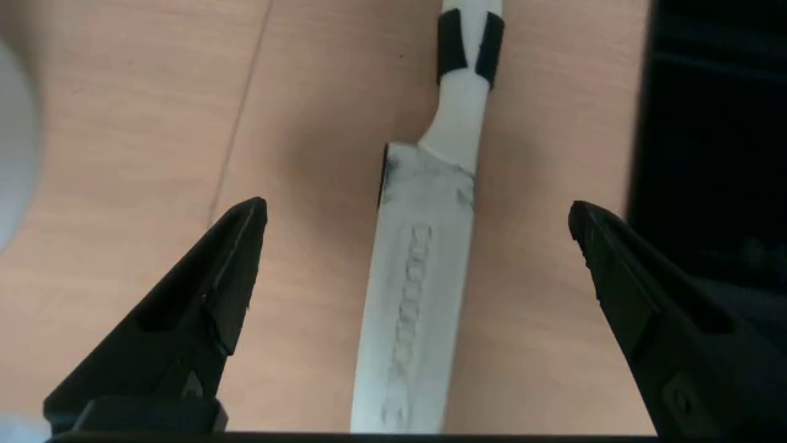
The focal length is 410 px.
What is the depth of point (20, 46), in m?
0.213
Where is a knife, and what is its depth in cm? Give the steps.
Position in the image: (418, 283)
Edges: (378, 208), (473, 223)
Size in pixels = sqrt((473 - 378)^2 + (223 - 208)^2) = 96 px
Real size: about 4.4 cm
Depth = focal length * real size / size in pixels = 410 * 4.4 / 96 = 18.8 cm
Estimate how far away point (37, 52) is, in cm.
21.2
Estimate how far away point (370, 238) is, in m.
0.199
